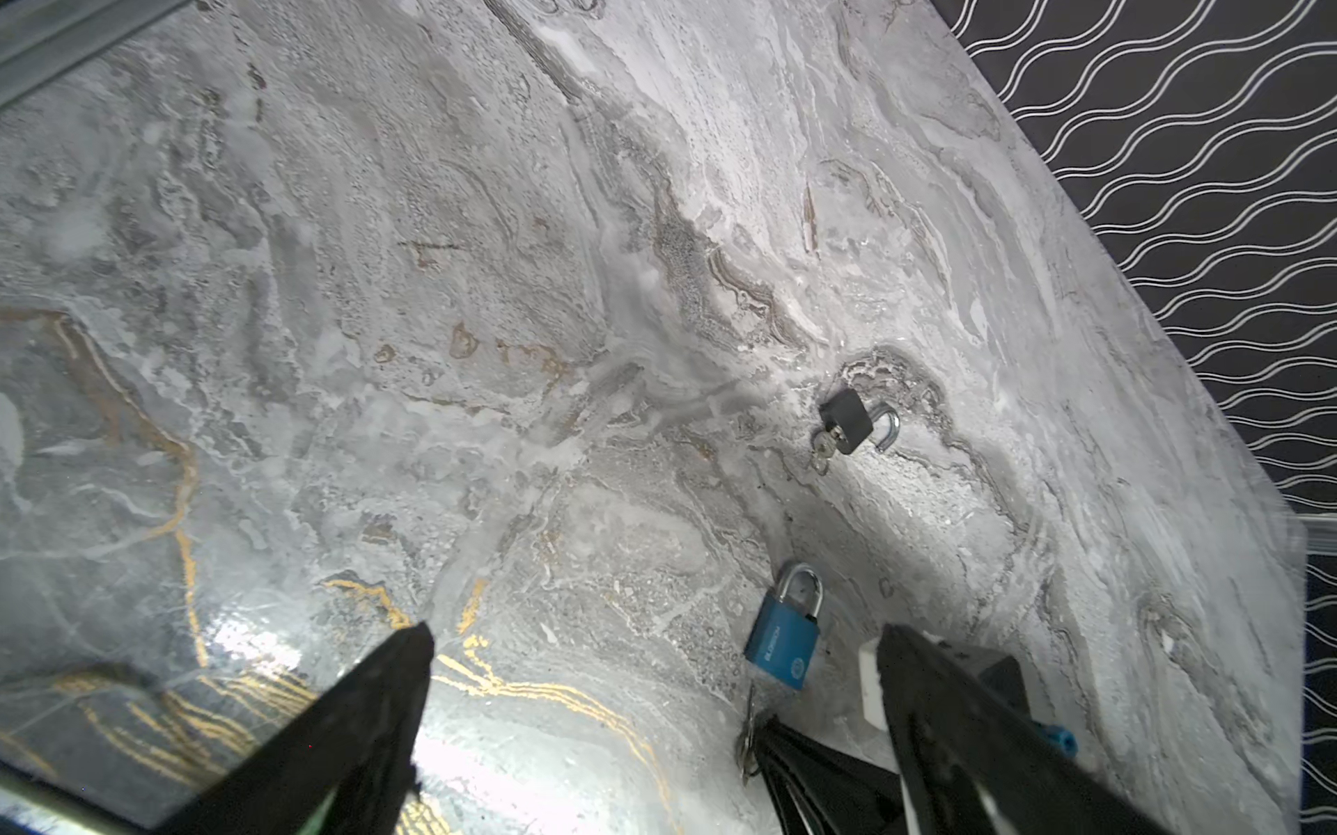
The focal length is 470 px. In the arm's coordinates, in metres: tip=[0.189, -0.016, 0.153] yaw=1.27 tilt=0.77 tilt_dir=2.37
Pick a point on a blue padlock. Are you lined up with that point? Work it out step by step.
Blue padlock: at (782, 644)
Where the gripper would land if it went straight down: (529, 563)
Offset right in the picture ≈ 0.137 m
Offset up in the picture ≈ -0.047 m
Picture right, in the arm's axes = (cos(yaw), sin(yaw)) = (cos(1.27), sin(1.27)) = (0.296, 0.955)
Picture up, in the arm's axes = (-sin(yaw), cos(yaw)) = (-0.955, 0.296)
Move = offset right · picture right + offset up · picture up = 0.137 · (0.296, 0.955) + (-0.047) · (-0.955, 0.296) = (0.085, 0.117) m
Goal = tip + move = (0.189, -0.016) + (0.085, 0.117) = (0.274, 0.101) m
Distance to move = √(0.085² + 0.117²) = 0.145 m
Lined up (within 0.02 m)? 0.145 ≥ 0.02, so no
